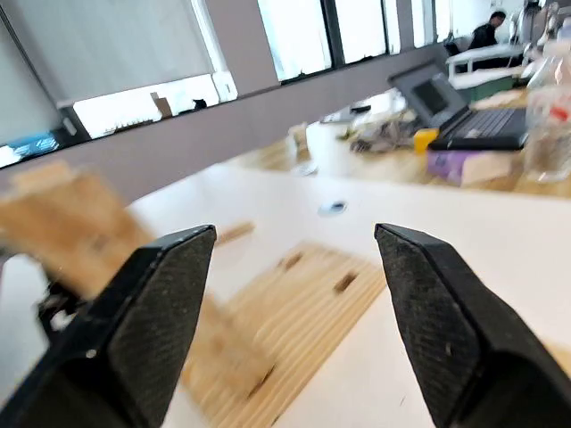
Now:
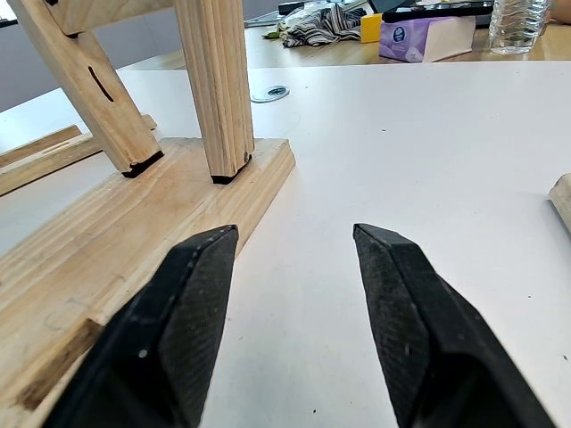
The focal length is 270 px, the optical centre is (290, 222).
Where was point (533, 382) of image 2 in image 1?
out of view
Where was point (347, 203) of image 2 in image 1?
[373, 322]
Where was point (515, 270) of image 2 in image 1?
hidden
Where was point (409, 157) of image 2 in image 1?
hidden
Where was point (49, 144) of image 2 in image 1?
hidden
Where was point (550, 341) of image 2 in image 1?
out of view
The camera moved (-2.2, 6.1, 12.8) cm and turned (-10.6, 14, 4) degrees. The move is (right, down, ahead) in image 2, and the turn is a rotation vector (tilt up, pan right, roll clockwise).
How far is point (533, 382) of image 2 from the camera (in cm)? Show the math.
Same point in image 1: out of view, so can't triangulate
Depth ≈ 10.2 cm
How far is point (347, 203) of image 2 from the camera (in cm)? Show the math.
Same point in image 1: (373, 322)
Lens distortion: small
With the camera's turn undone = (373, 322) rotated by (10.6, -14, -4) degrees = (307, 262)
Parallax in y = 262 − 203 = 59 px
Pixels from centre = 262 − 222 = 40 px
Depth = (focal length × move down − pixels from centre × move ahead) / parallax = (270 × 6.1 − 40 × 12.8) / 59 = (1647 − 512) / 59 = 1135 / 59 = 19.2 cm
